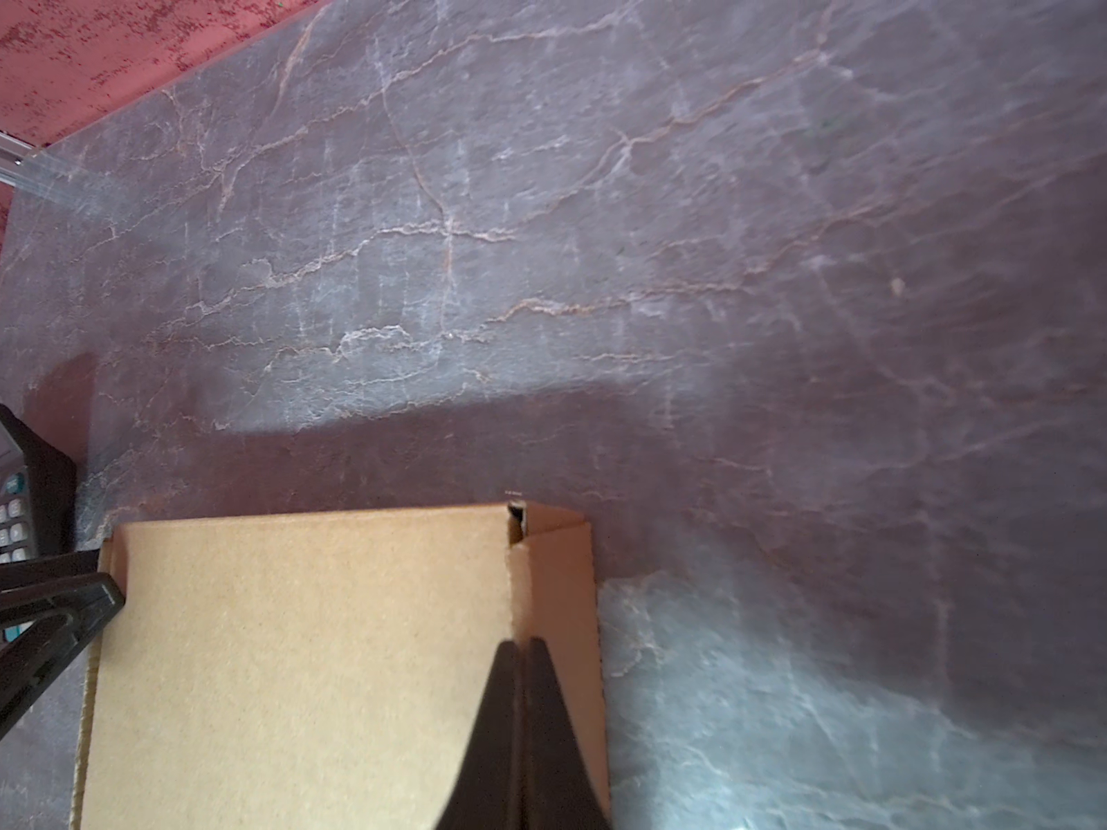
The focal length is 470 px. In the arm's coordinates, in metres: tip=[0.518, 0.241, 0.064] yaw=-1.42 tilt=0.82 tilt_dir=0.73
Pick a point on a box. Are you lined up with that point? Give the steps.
Box: pixel (294, 655)
Going straight down, the gripper lands at: (567, 634)
Error right in the picture ~ -0.084 m
Error up in the picture ~ -0.013 m
Picture right, in the arm's axes = (cos(yaw), sin(yaw)) = (cos(-1.42), sin(-1.42)) = (0.150, -0.989)
Picture up, in the arm's axes = (-sin(yaw), cos(yaw)) = (0.989, 0.150)
Move = error right * picture right + error up * picture up = -0.084 * (0.150, -0.989) + (-0.013) * (0.989, 0.150) = (-0.025, 0.081) m
Target = tip + move = (0.518, 0.241) + (-0.025, 0.081) = (0.493, 0.322) m
Distance to move = sqrt((-0.025)**2 + 0.081**2) = 0.085 m
Lined up (within 0.02 m)? 0.085 >= 0.02, so no
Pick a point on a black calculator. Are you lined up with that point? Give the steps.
Black calculator: pixel (12, 476)
Going straight down, the gripper lands at: (567, 634)
Error right in the picture ~ -0.362 m
Error up in the picture ~ 0.045 m
Picture right, in the arm's axes = (cos(yaw), sin(yaw)) = (cos(-1.42), sin(-1.42)) = (0.150, -0.989)
Picture up, in the arm's axes = (-sin(yaw), cos(yaw)) = (0.989, 0.150)
Move = error right * picture right + error up * picture up = -0.362 * (0.150, -0.989) + 0.045 * (0.989, 0.150) = (-0.010, 0.365) m
Target = tip + move = (0.518, 0.241) + (-0.010, 0.365) = (0.508, 0.606) m
Distance to move = sqrt((-0.010)**2 + 0.365**2) = 0.365 m
Lined up (within 0.02 m)? 0.365 >= 0.02, so no
